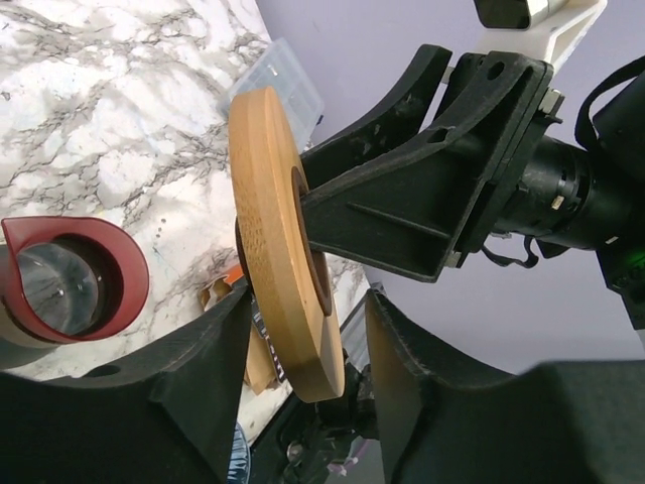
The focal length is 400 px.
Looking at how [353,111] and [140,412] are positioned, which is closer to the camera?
[140,412]

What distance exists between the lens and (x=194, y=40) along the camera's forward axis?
0.526 m

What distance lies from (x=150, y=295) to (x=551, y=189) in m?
0.359

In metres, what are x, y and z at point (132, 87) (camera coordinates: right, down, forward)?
(-0.213, -0.175, 0.430)

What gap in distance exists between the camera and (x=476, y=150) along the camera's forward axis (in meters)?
0.163

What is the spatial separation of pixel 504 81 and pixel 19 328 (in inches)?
10.39

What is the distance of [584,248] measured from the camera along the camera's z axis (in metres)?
0.224

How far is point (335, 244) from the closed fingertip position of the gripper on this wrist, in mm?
35

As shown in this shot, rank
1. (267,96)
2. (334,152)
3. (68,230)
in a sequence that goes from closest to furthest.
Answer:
(267,96) < (334,152) < (68,230)

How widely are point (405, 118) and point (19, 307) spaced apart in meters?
0.225

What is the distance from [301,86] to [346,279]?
34.3 cm

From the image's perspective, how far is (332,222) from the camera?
0.561 ft

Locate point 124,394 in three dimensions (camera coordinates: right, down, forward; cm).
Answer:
(-2.9, 2.1, 5.6)

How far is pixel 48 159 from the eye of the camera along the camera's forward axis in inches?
13.46

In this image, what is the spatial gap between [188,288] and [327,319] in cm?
33.0

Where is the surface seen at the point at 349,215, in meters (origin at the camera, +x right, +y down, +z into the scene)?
(0.010, -0.014, 0.171)

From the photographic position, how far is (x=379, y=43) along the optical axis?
0.649 m

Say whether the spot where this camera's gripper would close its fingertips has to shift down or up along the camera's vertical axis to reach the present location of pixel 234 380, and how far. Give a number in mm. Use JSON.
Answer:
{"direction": "down", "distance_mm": 22}

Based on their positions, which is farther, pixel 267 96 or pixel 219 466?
pixel 267 96

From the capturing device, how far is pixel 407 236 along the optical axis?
0.180 meters

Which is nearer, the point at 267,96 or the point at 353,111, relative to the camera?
the point at 267,96

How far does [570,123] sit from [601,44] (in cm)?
10.0

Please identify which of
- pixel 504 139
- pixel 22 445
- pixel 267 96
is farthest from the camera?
pixel 504 139

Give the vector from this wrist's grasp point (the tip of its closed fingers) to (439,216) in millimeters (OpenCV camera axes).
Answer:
(58, -33, 28)

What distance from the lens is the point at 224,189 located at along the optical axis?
514 millimetres

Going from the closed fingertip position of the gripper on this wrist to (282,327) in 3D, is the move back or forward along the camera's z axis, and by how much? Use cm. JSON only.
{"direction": "back", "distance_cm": 4.3}

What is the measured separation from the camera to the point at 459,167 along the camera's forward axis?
16.8 centimetres
